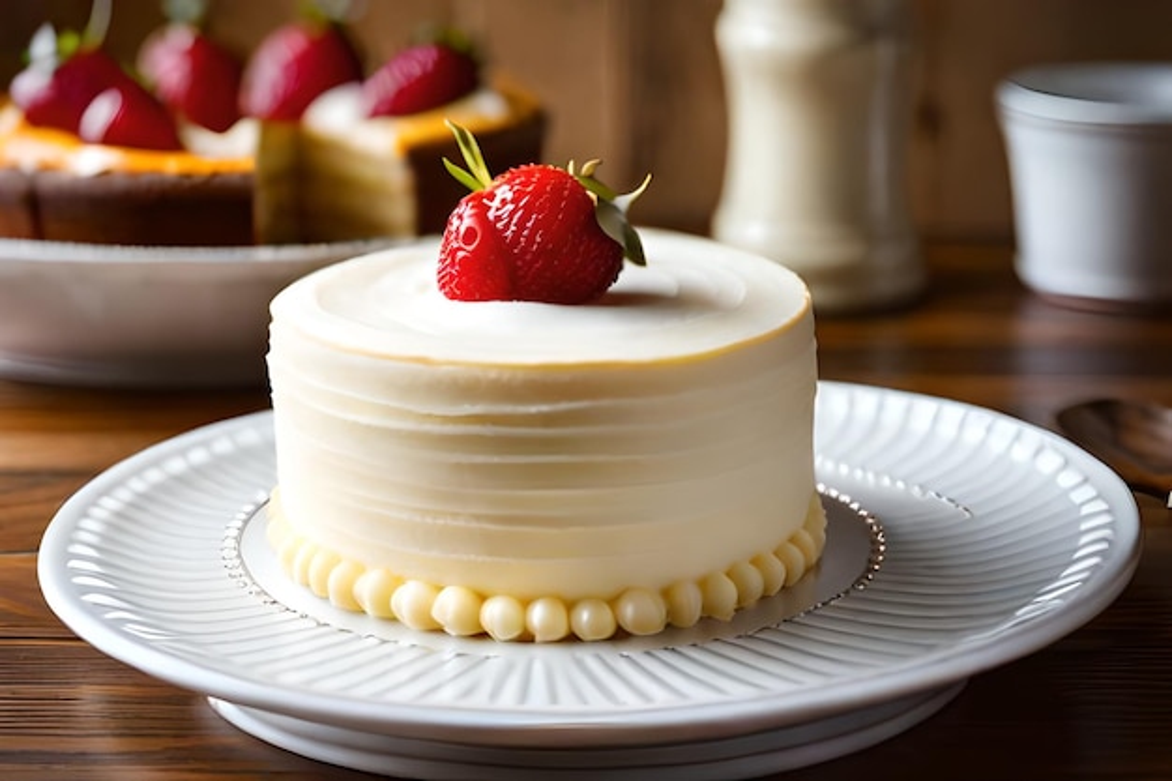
The ridged plate rim seen at x=676, y=690 and the strawberry stem seen at x=470, y=160: which one is nearer to the camera? -> the ridged plate rim
Can you tell me whether the cake seen at x=545, y=444 or the ridged plate rim seen at x=676, y=690 is the bigger object? -> the ridged plate rim
Which one's nearer, the strawberry in background seen at x=422, y=77 or the cake seen at x=545, y=444? -> the cake
please estimate depth for the piped buttercream border seen at x=543, y=609 -> 54.6 cm
Compare the real-world size of the piped buttercream border seen at x=543, y=609 and the strawberry in background seen at x=422, y=77. Which is larger? -> the piped buttercream border
